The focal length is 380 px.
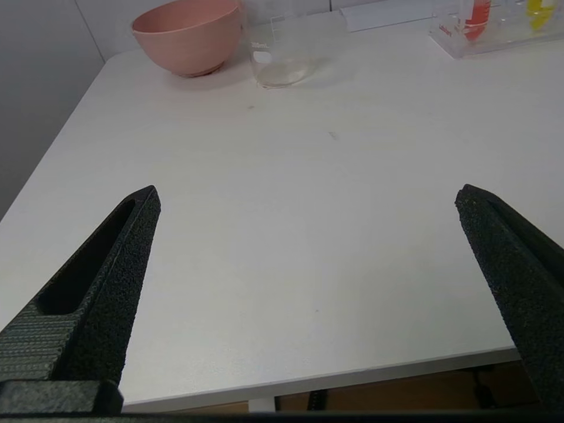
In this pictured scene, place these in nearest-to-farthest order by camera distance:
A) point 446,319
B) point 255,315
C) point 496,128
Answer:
point 446,319 < point 255,315 < point 496,128

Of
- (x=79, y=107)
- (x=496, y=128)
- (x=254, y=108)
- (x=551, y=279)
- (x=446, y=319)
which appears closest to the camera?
(x=551, y=279)

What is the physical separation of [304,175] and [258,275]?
10.6 centimetres

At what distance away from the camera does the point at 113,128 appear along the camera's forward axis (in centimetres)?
44.2

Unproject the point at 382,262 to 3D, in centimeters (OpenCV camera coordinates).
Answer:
(6.8, 3.5, 25.5)

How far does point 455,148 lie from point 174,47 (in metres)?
0.344

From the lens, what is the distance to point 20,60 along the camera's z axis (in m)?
0.632

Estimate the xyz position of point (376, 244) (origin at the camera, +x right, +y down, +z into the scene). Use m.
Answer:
(0.066, 0.023, 0.266)

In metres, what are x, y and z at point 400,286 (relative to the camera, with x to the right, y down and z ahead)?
(0.075, 0.048, 0.241)

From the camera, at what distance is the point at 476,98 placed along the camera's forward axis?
0.366 metres

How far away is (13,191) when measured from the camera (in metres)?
0.810

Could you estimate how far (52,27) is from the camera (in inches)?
23.94

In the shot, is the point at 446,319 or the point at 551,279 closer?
the point at 551,279

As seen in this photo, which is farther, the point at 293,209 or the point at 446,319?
the point at 293,209

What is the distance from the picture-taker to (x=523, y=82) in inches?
14.69

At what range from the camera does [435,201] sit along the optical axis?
28.4cm

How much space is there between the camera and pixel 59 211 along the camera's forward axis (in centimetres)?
35.2

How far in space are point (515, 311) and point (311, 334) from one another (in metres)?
0.152

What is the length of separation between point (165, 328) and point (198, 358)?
0.034 metres

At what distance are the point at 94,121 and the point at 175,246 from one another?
264 mm

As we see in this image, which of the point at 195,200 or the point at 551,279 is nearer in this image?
the point at 551,279

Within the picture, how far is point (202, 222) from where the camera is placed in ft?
1.016

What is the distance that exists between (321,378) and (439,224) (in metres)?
0.136
